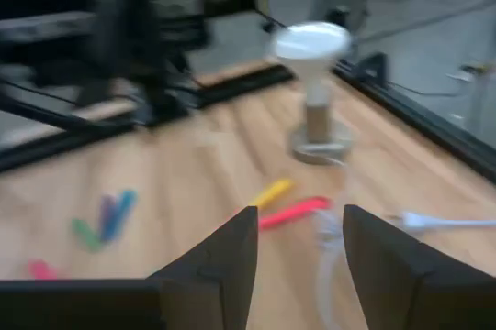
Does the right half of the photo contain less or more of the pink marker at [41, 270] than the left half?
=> Less
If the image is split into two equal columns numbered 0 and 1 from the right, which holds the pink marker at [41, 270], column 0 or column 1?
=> Column 1
